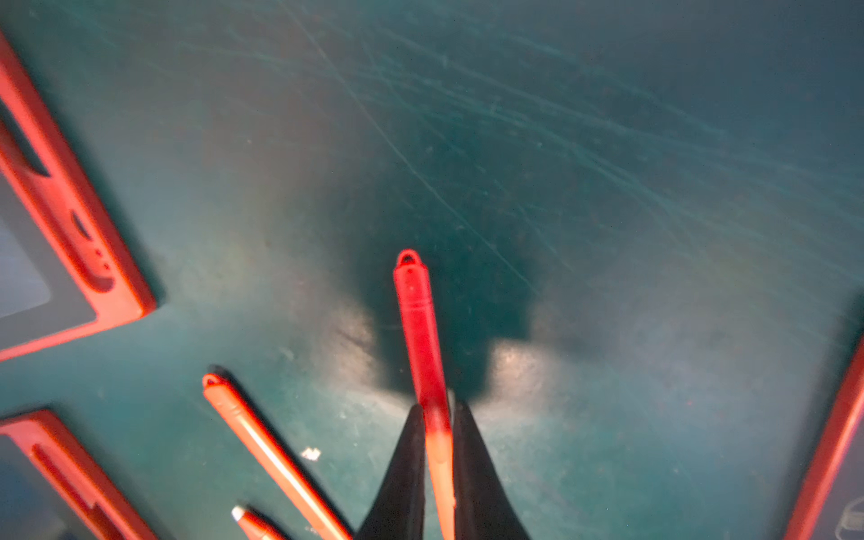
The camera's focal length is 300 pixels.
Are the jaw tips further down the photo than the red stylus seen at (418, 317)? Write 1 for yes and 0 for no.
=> 1
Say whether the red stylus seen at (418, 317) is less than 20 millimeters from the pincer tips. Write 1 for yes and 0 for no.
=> 0
